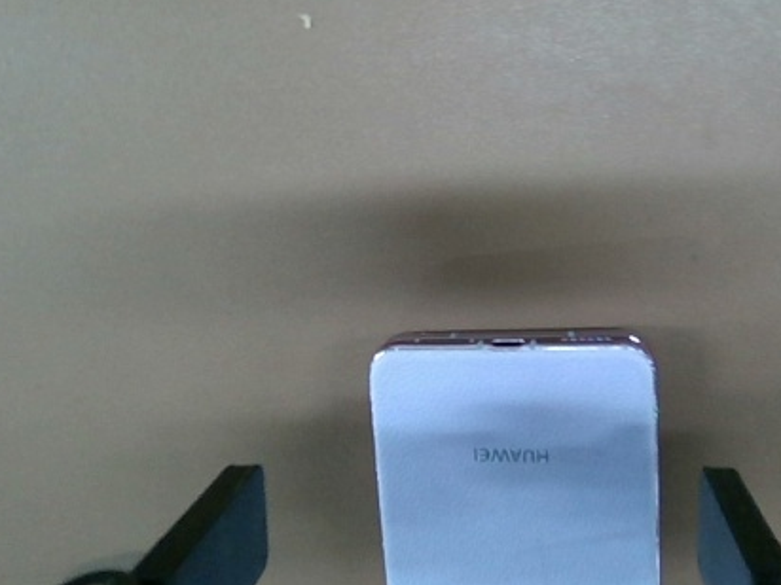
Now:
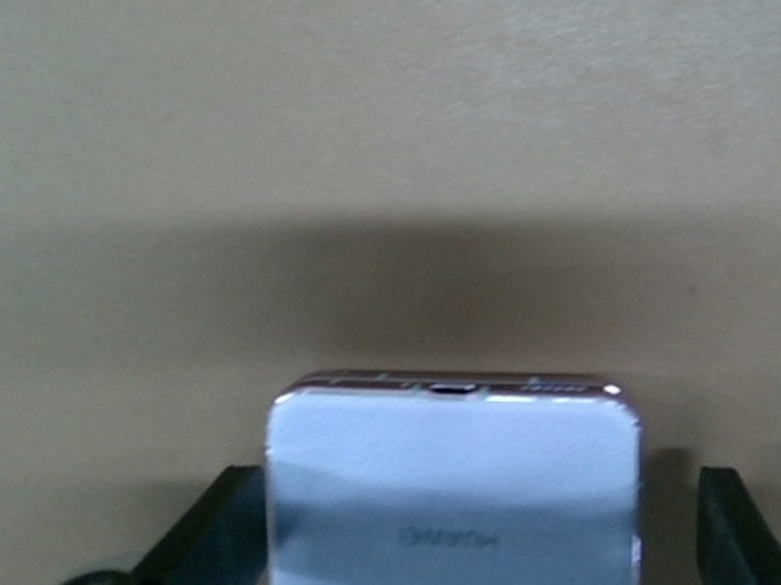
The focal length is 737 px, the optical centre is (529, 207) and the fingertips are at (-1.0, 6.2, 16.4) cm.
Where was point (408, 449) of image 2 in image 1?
[477, 389]
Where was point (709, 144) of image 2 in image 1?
[705, 141]
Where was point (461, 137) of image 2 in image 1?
[504, 144]
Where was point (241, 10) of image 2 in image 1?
[327, 54]
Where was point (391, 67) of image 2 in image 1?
[446, 92]
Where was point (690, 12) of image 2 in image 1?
[685, 33]
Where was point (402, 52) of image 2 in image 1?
[455, 79]
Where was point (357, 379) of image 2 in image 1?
[435, 338]
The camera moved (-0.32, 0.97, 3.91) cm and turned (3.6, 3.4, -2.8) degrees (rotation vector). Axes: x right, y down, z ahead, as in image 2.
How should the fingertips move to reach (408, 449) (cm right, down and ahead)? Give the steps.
Same point in image 1: (477, 389)
Lens distortion: small
Corrected for the turn = (477, 389) rotated by (-3.6, -3.4, 2.8) degrees = (421, 436)
Shift in x = 421 - 408 = 13 px
Pixels from centre = 421 - 529 = -108 px
Depth = (focal length × move right - pixels from centre × move ahead) / shift = (737 × (-0.32) - (-108) × 3.91) / 13 = (-235.84 - (-422.28)) / 13 = 186.44 / 13 = 14.3 cm
Right of the camera = (x - centre x) × depth / focal length = (408 - 529) × 14.3 / 737 = -2.3 cm
Down from the camera = (y - centre y) × depth / focal length = (449 - 207) × 14.3 / 737 = 4.7 cm
Offset = (right, down, depth) - fingertips = (-2.3, 4.7, 14.3) - (-1.0, 6.2, 16.4) = (-1.3, -1.5, -2.1) cm
Is that point where the fingertips would close? maybe
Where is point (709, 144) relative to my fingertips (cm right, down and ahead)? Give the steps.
Same point in image 1: (705, 141)
Lens distortion: small
Corrected for the turn = (705, 141) rotated by (-3.6, -3.4, 2.8) degrees = (661, 195)
Shift in y = 195 - 144 = 51 px
Pixels from centre = 195 - 207 = -12 px
Depth = (focal length × move down - pixels from centre × move ahead) / shift = (737 × 0.97 - (-12) × 3.91) / 51 = (714.89 - (-46.92)) / 51 = 761.81 / 51 = 14.9 cm
Right of the camera = (x - centre x) × depth / focal length = (709 - 529) × 14.9 / 737 = 3.6 cm
Down from the camera = (y - centre y) × depth / focal length = (144 - 207) × 14.9 / 737 = -1.3 cm
Offset = (right, down, depth) - fingertips = (3.6, -1.3, 14.9) - (-1.0, 6.2, 16.4) = (4.6, -7.5, -1.5) cm
Is that point where the fingertips would close? no
